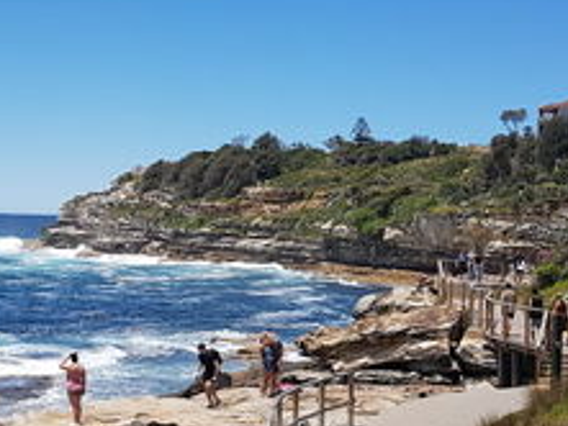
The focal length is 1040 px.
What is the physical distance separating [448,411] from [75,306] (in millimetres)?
40417

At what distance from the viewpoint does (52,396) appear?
30.3 meters

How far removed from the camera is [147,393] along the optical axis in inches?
1232

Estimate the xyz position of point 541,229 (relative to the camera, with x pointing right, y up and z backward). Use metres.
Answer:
(18.23, -1.21, -76.80)

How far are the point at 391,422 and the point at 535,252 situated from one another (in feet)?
190

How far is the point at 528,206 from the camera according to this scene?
8198 centimetres

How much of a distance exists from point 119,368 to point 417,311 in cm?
1137

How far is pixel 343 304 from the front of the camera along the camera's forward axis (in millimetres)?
61918

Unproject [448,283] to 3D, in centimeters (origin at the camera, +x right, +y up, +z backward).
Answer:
(509, -222, -3328)

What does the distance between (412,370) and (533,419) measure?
8875 millimetres

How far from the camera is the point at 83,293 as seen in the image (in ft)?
213

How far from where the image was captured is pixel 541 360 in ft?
76.1

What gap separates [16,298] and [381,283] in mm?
28788

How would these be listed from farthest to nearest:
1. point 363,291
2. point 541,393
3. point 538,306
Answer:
1. point 363,291
2. point 538,306
3. point 541,393

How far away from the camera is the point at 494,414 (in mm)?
19206

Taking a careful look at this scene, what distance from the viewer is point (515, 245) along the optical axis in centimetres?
7525

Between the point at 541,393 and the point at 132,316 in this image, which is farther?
the point at 132,316

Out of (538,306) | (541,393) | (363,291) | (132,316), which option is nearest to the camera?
(541,393)

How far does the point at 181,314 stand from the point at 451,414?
1414 inches

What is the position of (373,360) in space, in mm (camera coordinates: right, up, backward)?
(2307, -3865, -27536)

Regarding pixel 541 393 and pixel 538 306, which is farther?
pixel 538 306

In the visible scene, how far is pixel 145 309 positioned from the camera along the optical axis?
56504mm
